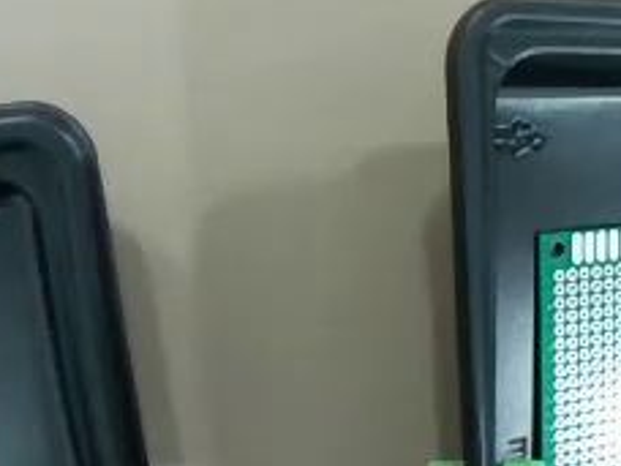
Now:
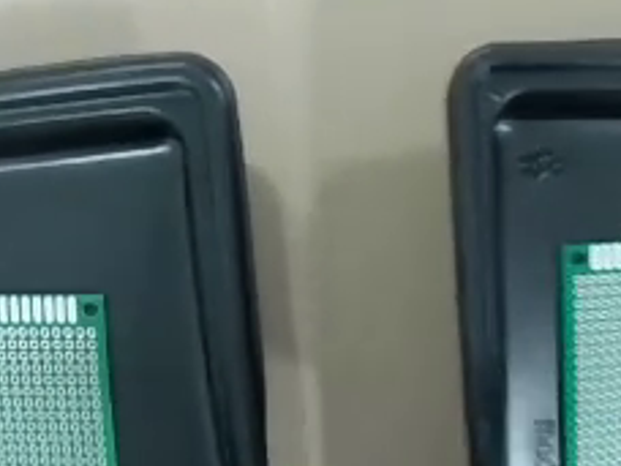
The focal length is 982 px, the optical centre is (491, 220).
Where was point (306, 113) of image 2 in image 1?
[174, 157]
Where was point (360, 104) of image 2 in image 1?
[237, 145]
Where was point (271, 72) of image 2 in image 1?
[132, 111]
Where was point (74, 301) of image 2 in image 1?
out of view
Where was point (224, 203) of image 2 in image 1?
[89, 280]
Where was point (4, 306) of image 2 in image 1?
out of view
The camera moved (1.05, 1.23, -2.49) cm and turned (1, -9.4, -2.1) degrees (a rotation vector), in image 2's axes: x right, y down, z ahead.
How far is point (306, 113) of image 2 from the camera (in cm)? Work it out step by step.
Same point in image 1: (174, 157)
Lens distortion: too large to triangulate
Estimated depth ≈ 19.5 cm
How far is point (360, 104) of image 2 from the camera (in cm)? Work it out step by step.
Same point in image 1: (237, 145)
Lens distortion: too large to triangulate
Estimated depth ≈ 19.6 cm
